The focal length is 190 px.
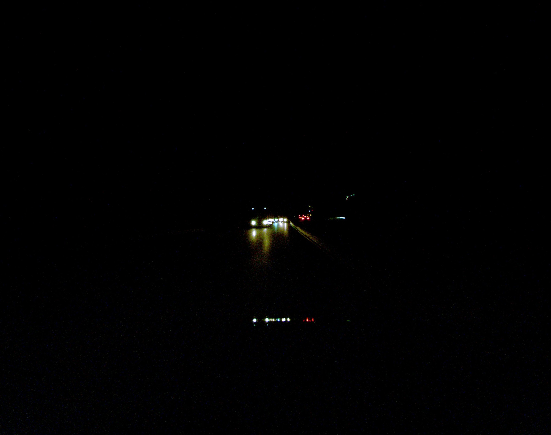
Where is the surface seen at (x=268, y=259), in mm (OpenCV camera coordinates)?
(-310, 1572, 7562)

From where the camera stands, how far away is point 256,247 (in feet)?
35.5

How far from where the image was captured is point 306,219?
51.8 m

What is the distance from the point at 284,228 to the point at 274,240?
14.9 meters

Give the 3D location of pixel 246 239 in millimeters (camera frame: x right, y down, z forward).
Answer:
(-2415, 1549, 15477)

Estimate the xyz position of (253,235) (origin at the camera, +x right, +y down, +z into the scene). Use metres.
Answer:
(-2.15, 1.50, 18.01)

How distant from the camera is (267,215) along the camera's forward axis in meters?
31.3

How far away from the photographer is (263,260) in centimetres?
756

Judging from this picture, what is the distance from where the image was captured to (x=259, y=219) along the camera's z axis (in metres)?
31.0

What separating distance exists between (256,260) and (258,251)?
80.9 inches

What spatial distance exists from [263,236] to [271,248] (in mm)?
6785

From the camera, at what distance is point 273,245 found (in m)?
11.3

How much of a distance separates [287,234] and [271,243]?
645 centimetres

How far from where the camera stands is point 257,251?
31.0 ft

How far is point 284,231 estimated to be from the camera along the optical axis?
22722 millimetres

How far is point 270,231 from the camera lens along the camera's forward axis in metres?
22.5
